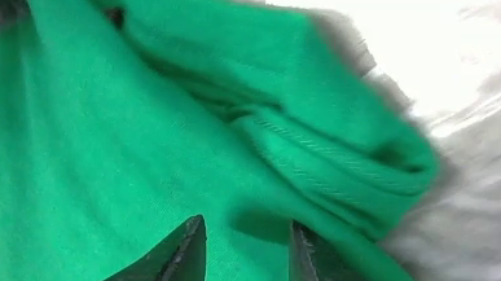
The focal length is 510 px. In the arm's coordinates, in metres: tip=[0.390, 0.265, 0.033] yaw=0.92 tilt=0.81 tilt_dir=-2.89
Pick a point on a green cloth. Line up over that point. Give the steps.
Green cloth: at (88, 135)
Spot straight below the gripper: (254, 224)
Offset right in the picture ~ -0.079 m
Offset up in the picture ~ 0.011 m
Picture right, in the arm's axes = (cos(yaw), sin(yaw)) = (cos(0.92), sin(0.92)) = (0.606, 0.796)
Picture up, in the arm's axes = (-sin(yaw), cos(yaw)) = (-0.796, 0.606)
Move = offset right * picture right + offset up * picture up = -0.079 * (0.606, 0.796) + 0.011 * (-0.796, 0.606) = (-0.057, -0.056) m
Goal = tip + move = (0.390, 0.265) + (-0.057, -0.056) = (0.333, 0.209) m
Distance to move = sqrt((-0.057)**2 + (-0.056)**2) = 0.080 m
Lined up before moving (within 0.02 m)? 0.080 >= 0.02, so no
